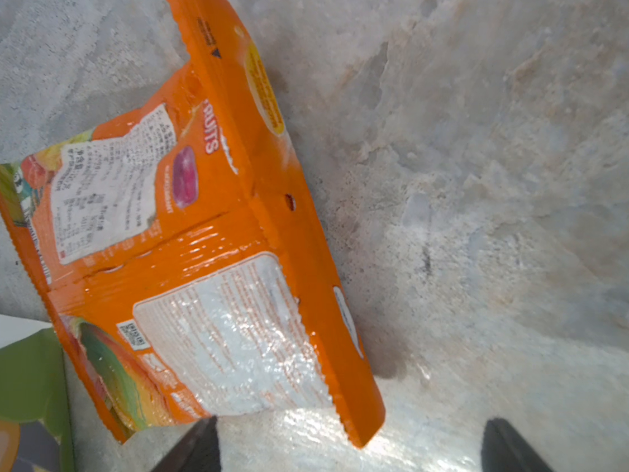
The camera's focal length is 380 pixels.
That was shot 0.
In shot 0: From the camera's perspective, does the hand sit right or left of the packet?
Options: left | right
right
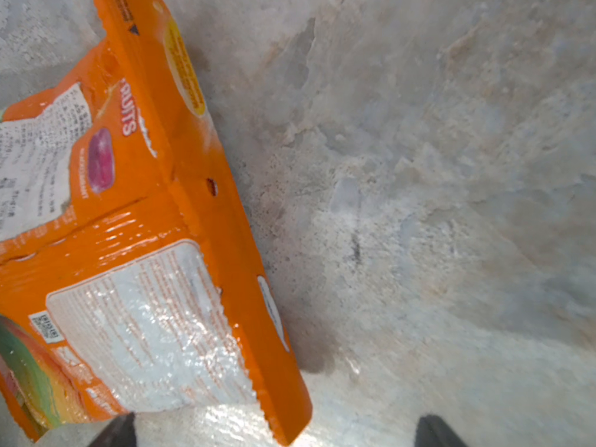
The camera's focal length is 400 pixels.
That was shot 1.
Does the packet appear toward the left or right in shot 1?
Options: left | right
left
